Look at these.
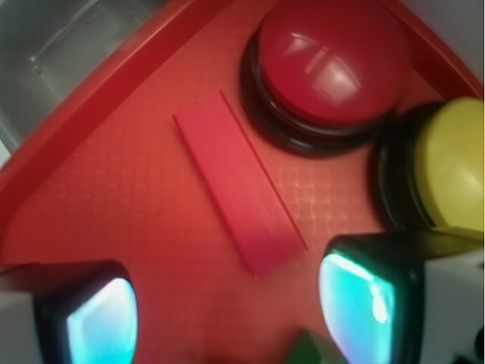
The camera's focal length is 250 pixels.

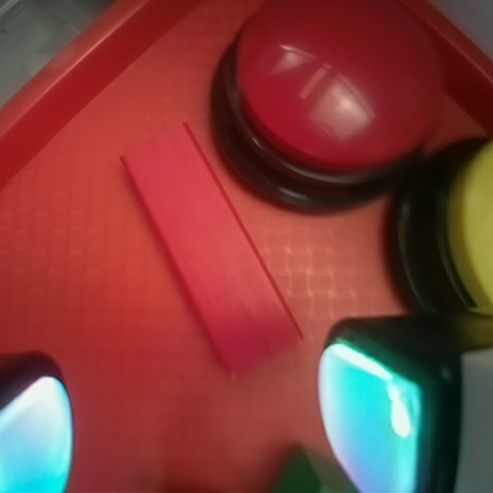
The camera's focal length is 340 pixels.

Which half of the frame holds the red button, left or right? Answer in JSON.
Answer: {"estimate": "right"}
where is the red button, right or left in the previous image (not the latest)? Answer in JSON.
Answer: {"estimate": "right"}
